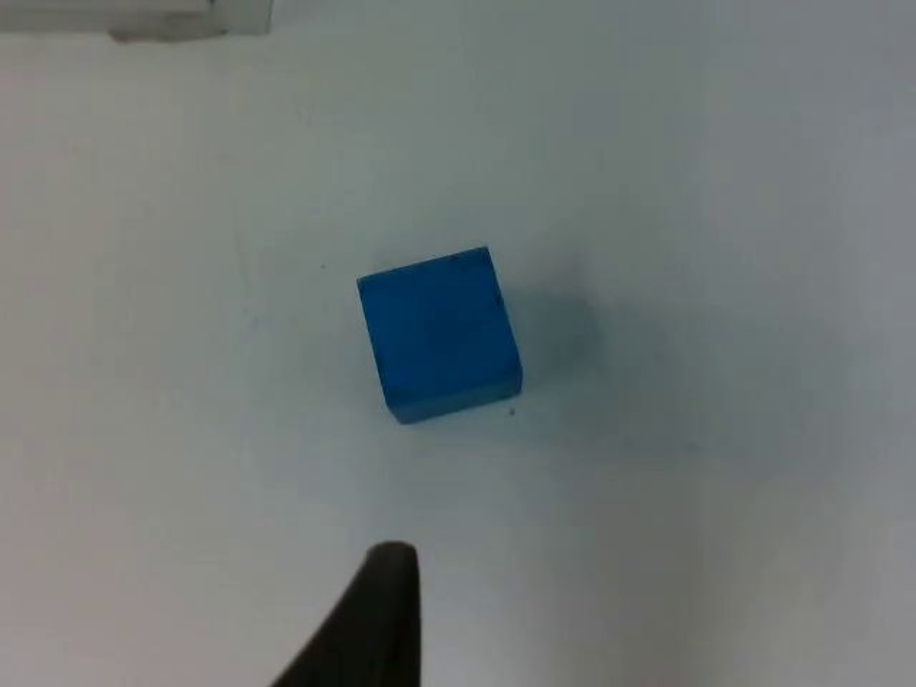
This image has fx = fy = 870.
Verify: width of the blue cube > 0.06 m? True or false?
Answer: false
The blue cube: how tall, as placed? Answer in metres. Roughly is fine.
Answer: around 0.05 m
